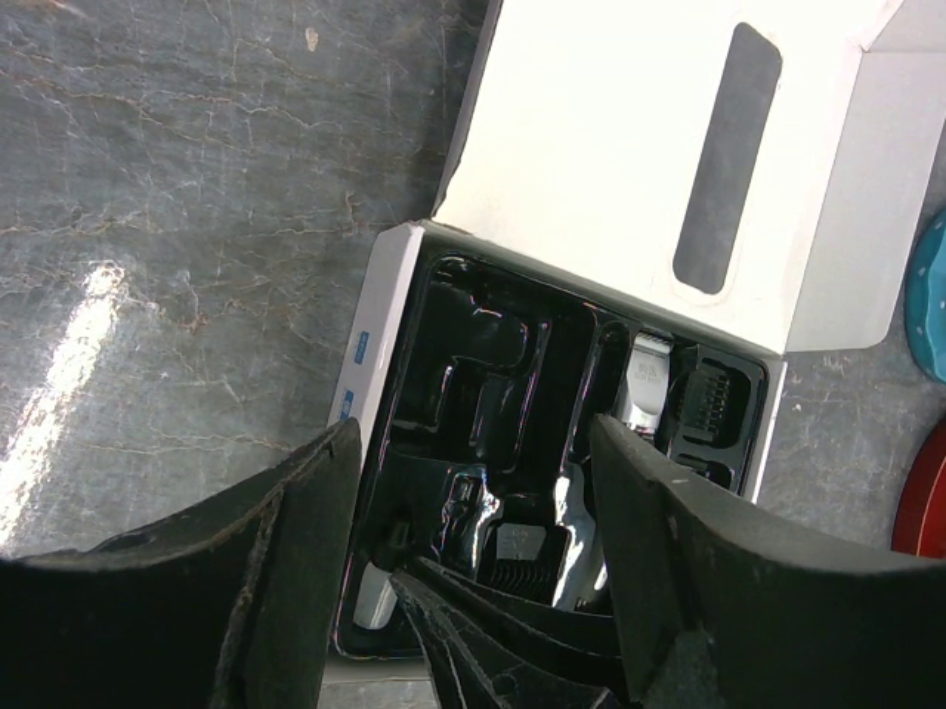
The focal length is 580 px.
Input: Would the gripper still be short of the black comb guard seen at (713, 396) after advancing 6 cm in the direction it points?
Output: Yes
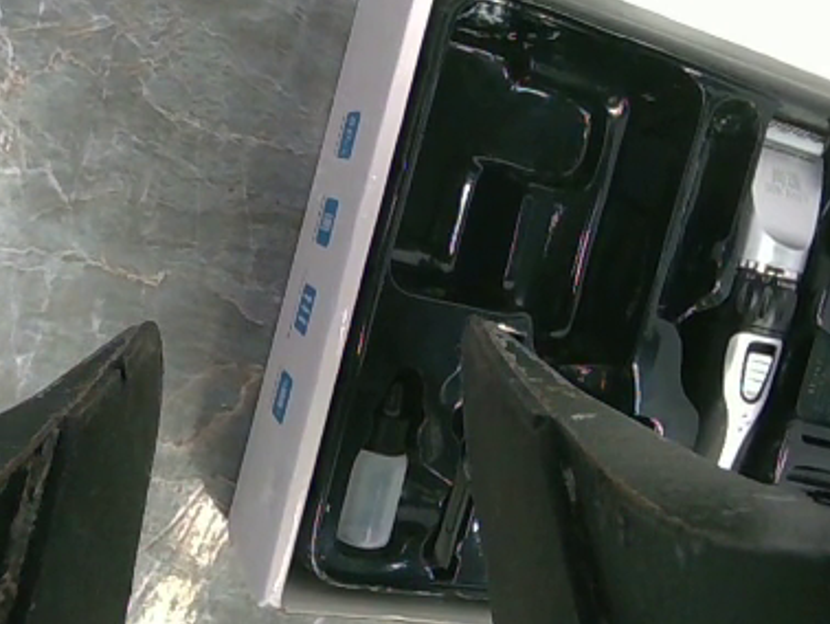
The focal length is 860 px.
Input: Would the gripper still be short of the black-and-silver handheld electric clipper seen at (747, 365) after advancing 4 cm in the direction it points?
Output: Yes
